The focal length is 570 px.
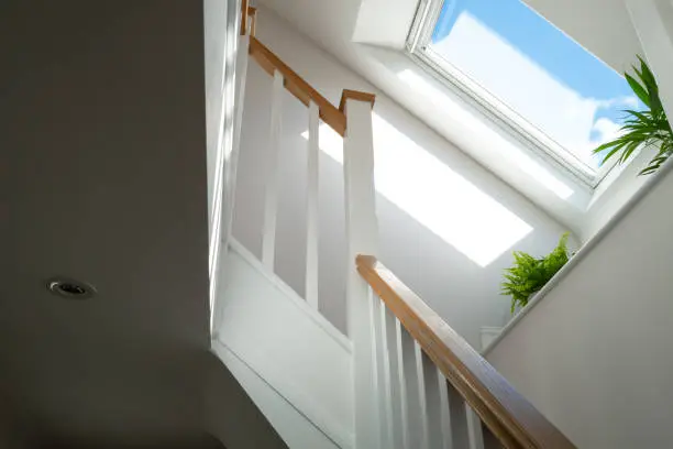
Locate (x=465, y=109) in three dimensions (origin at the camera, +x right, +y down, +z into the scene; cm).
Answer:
(82, -73, 360)

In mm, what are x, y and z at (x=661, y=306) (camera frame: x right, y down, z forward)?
(909, 229, 1590)

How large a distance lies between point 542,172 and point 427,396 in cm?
261

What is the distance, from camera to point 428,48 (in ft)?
12.3

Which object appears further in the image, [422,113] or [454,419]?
[422,113]

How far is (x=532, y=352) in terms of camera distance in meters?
2.27

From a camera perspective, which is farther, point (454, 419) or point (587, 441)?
point (587, 441)

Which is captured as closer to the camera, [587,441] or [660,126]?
[587,441]

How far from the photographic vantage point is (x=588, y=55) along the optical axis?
328 centimetres

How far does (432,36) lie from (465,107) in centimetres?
53

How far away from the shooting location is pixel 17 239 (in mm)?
1208

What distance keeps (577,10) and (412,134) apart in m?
1.23

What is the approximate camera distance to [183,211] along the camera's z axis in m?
1.12

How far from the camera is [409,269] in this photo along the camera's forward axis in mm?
3316

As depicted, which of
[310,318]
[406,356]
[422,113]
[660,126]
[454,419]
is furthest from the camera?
[422,113]

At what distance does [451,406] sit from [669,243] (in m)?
0.93

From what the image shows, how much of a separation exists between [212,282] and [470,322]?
81.6 inches

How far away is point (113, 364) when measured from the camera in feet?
5.99

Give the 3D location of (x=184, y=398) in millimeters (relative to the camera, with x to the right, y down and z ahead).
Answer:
(-539, 617, 2014)

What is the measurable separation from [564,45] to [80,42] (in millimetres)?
3170

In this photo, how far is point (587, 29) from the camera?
2.90 metres

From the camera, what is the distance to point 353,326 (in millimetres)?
1727

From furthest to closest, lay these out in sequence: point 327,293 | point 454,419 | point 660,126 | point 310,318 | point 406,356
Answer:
point 327,293 → point 660,126 → point 310,318 → point 406,356 → point 454,419
